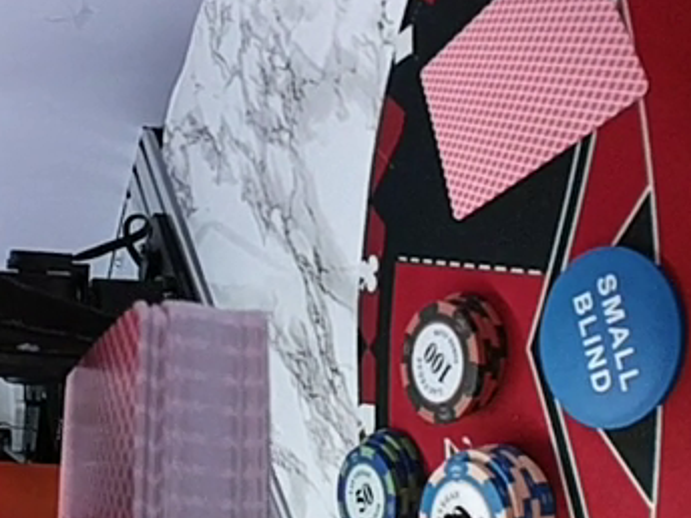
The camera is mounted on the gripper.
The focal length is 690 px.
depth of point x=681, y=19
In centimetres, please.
16.3 cm
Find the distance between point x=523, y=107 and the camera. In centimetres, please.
21.4 cm
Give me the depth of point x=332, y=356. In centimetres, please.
31.1 cm
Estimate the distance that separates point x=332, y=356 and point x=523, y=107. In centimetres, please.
14.7 cm
